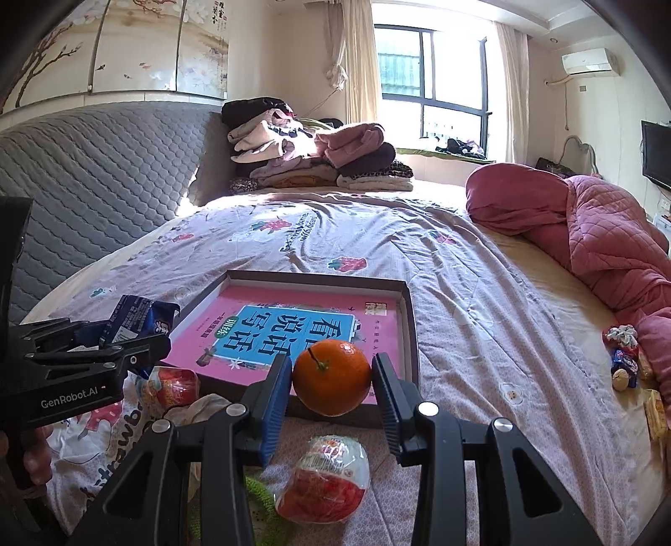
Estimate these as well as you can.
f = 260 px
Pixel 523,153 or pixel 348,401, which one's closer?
pixel 348,401
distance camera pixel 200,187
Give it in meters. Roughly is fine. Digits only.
1.06
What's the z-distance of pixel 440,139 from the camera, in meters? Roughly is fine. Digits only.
2.50
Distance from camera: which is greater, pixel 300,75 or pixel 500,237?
pixel 300,75
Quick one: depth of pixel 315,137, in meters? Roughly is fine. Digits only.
1.17
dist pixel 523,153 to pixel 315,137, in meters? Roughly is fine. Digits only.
2.38
